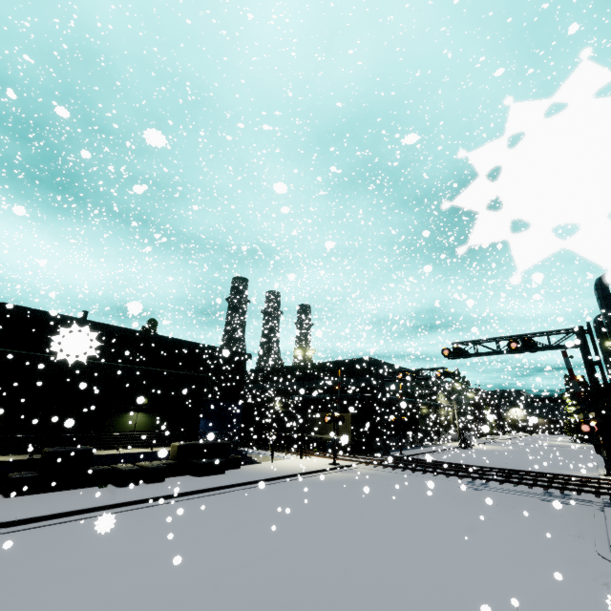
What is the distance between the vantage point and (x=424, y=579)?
7.95 meters

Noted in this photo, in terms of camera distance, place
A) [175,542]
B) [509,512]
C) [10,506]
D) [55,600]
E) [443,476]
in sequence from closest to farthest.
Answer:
[55,600] < [175,542] < [10,506] < [509,512] < [443,476]

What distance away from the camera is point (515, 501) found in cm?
1608

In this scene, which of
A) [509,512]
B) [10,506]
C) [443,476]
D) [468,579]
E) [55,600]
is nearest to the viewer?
[55,600]

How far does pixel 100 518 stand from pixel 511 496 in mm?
21533

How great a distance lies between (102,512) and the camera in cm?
1224

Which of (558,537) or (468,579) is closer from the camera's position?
(468,579)

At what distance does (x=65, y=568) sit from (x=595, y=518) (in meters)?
19.8

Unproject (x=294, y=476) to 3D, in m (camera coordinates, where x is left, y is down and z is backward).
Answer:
(0.73, 11.46, -20.42)

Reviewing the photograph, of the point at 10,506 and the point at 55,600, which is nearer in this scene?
the point at 55,600

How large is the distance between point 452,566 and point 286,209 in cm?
1071

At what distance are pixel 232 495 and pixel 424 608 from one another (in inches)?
452

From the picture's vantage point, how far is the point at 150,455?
18.5m

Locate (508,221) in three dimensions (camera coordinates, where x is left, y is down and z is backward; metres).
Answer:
(-0.13, -0.05, -0.20)

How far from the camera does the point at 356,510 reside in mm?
13766

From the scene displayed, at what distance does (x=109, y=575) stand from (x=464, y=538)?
1111 centimetres

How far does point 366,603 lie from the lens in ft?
22.5

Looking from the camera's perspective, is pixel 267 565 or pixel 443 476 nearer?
pixel 267 565

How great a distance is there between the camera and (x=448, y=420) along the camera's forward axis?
56.1 metres

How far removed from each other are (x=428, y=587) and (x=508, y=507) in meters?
10.5

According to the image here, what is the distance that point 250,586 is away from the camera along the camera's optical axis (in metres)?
7.39

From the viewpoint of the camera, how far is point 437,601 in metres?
6.99

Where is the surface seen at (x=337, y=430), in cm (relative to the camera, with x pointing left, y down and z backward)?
(-267, 1039, -2547)
